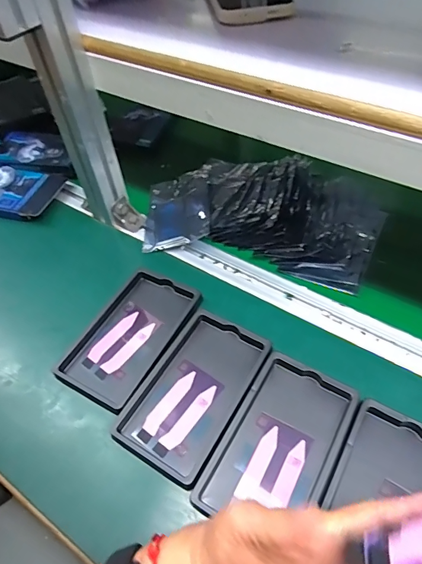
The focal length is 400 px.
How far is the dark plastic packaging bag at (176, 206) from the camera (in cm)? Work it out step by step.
Opposite edges: (201, 170), (143, 252)
True size ≈ 14.3 cm
Size in pixels = sqrt((201 - 143)^2 + (252 - 170)^2) = 100 px
Distance = focal length * true size / size in pixels = 400 * 14.3 / 100 = 57.2 cm
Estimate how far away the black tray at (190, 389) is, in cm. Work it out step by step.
Opposite edges: (232, 323), (149, 465)
True size ≈ 16.2 cm
Size in pixels = sqrt((232 - 149)^2 + (465 - 323)^2) = 164 px
Distance = focal length * true size / size in pixels = 400 * 16.2 / 164 = 39.5 cm
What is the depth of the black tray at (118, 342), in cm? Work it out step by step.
Opposite edges: (169, 279), (82, 394)
True size ≈ 16.0 cm
Size in pixels = sqrt((169 - 82)^2 + (394 - 279)^2) = 144 px
Distance = focal length * true size / size in pixels = 400 * 16.0 / 144 = 44.4 cm
